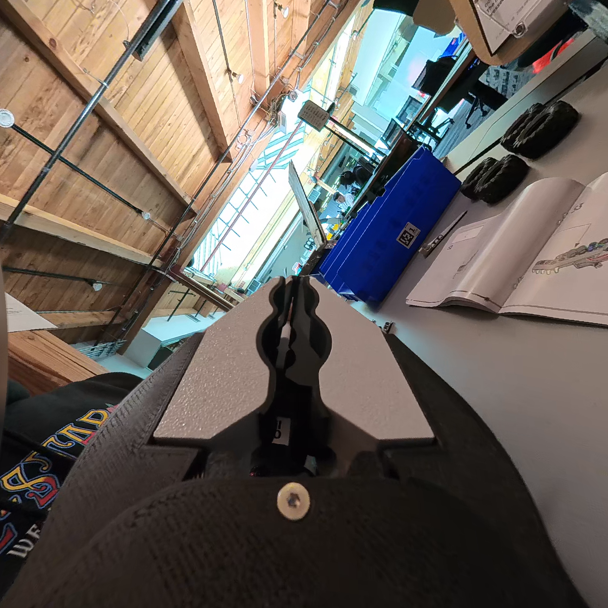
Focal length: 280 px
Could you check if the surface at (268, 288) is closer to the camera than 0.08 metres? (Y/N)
N
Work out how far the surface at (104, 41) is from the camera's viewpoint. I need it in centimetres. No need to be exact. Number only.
242
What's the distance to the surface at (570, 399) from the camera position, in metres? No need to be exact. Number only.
0.16
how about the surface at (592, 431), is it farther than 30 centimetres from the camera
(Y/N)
N
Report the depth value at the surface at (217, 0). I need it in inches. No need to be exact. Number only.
130
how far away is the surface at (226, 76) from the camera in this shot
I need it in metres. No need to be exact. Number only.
4.22
